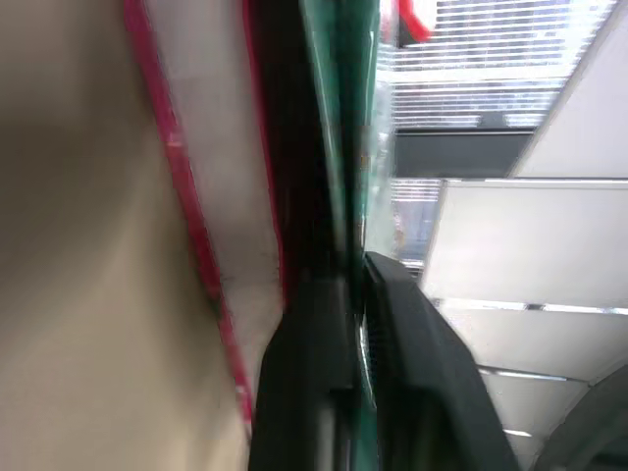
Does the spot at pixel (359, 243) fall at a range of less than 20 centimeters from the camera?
Yes.

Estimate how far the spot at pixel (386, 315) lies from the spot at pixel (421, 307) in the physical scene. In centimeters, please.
Approximately 0.7 centimeters.

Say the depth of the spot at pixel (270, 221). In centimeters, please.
Approximately 10.2 centimeters.

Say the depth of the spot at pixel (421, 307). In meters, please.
Approximately 0.072 meters.

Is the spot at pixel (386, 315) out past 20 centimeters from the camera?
No.

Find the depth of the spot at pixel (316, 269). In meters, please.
Approximately 0.093 meters.

